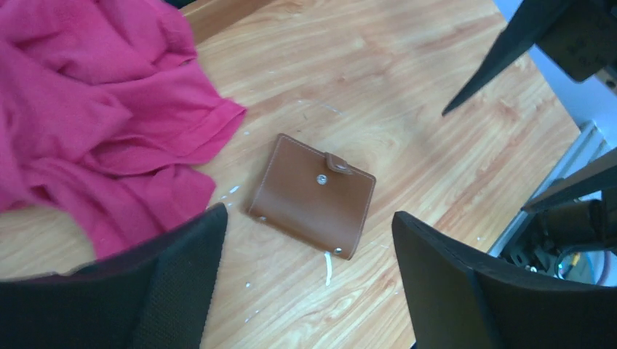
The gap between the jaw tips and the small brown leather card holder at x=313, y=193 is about 0.129 m.
